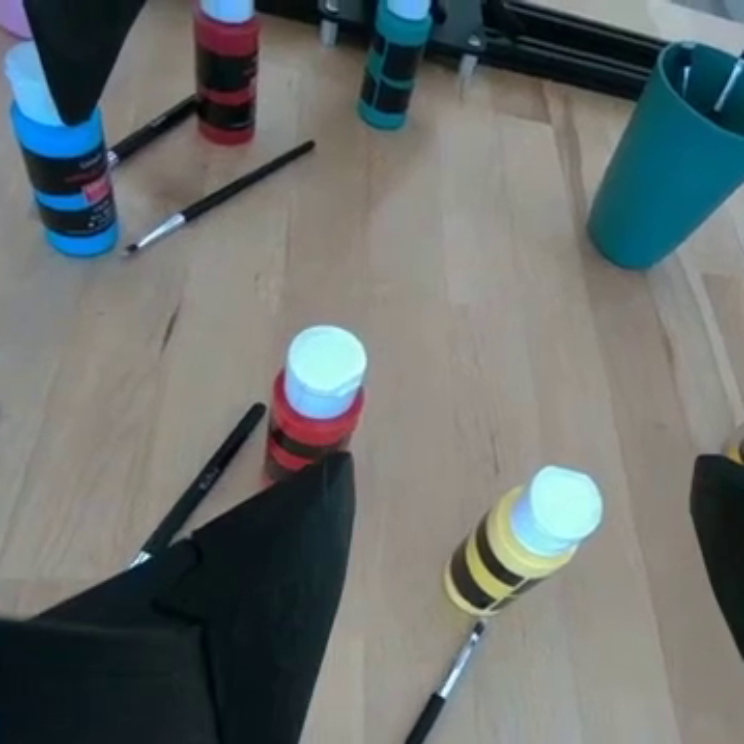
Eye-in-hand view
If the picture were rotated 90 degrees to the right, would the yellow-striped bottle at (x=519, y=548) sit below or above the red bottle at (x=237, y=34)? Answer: below
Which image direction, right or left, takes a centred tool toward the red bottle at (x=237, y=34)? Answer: left
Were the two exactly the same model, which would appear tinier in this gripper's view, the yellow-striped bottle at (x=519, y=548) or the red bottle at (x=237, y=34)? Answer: the red bottle
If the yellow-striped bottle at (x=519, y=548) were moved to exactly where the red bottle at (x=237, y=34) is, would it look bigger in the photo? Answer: no
